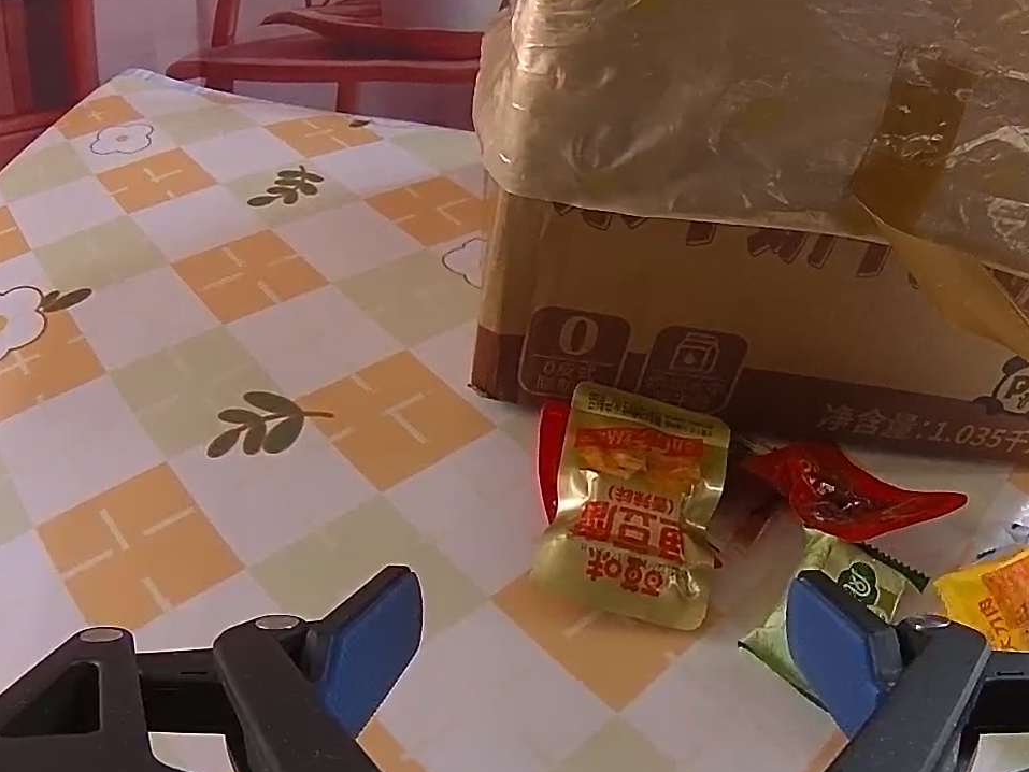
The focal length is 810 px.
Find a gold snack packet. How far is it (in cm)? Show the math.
Position in the image: (626, 546)
Edge pixels: (557, 488), (707, 523)
Span in the image = sqrt((707 - 557)^2 + (523 - 488)^2) = 154 px
Physical span ≈ 5.1 cm
Distance = focal length * physical span / span in the image = 810 * 5.1 / 154 = 26.8 cm
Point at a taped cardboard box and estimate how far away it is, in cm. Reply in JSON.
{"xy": [787, 332], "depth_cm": 29.1}
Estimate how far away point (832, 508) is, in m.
0.293
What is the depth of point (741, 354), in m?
0.296
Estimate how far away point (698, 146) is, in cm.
23.5
